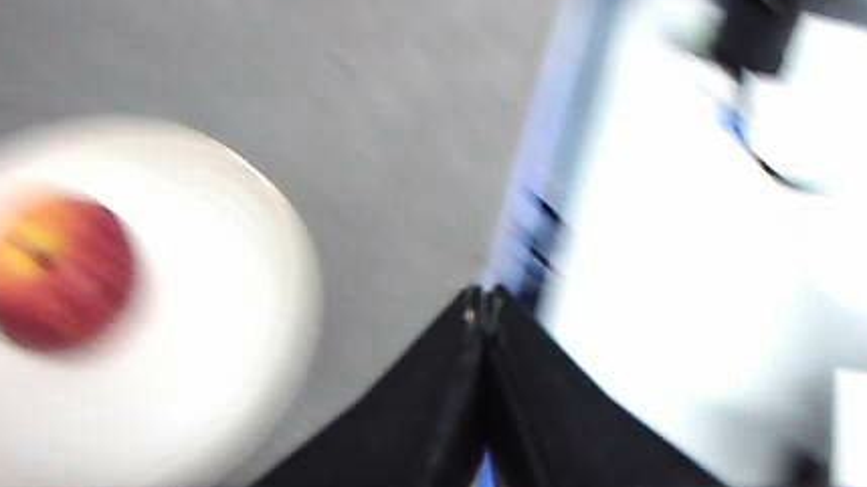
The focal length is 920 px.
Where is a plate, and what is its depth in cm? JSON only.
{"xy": [166, 403], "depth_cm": 43.7}
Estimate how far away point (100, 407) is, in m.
0.434
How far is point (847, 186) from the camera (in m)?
0.551
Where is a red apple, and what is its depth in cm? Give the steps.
Position in the image: (57, 269)
Opposite edges: (56, 195), (56, 348)
Apparent size = 348 - 195 = 153 px
Real size ≈ 7.2 cm
Distance = focal length · real size / apparent size = 920 · 7.2 / 153 = 43.3 cm
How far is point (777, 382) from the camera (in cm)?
47.7
